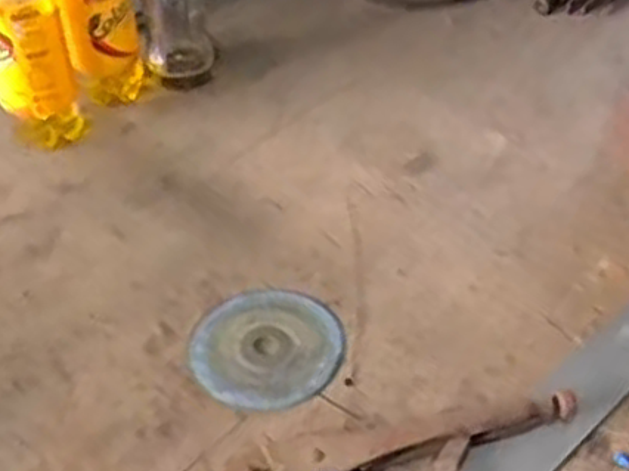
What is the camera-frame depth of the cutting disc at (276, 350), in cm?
62.1
